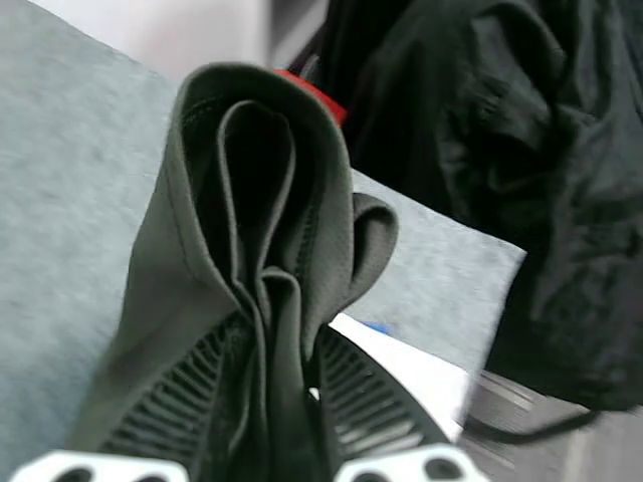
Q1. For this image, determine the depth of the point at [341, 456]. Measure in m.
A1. Roughly 0.080 metres from the viewpoint.

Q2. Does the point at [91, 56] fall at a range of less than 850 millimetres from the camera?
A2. yes

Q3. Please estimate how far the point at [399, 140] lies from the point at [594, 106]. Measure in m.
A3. 0.229 metres

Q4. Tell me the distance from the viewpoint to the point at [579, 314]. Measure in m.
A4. The camera is 0.572 metres from the point at [579, 314].

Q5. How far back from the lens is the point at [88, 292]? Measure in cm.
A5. Roughly 34.5 centimetres.

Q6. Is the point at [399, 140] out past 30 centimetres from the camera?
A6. yes

